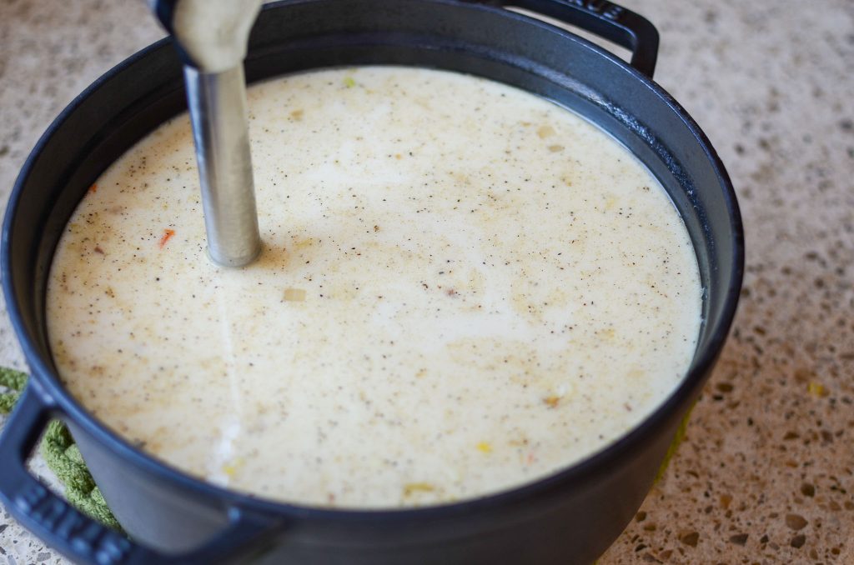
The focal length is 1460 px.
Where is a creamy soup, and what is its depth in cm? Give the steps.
Pixel: (380, 292)
Edge pixels: (47, 313), (698, 277)
Apparent span = sqrt((698 - 47)**2 + (313 - 277)**2) = 652 px
True span ~ 25.3 cm
Depth = focal length * true span / apparent span = 1460 * 25.3 / 652 = 56.7 cm
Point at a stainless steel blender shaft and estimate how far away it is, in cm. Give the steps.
Pixel: (224, 163)
Edge pixels: (213, 72), (237, 266)
Apparent span = sqrt((237 - 213)**2 + (266 - 72)**2) = 195 px
True span ~ 7.0 cm
Depth = focal length * true span / apparent span = 1460 * 7.0 / 195 = 52.4 cm
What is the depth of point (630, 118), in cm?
62.3
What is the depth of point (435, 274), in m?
0.58
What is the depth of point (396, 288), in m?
0.57
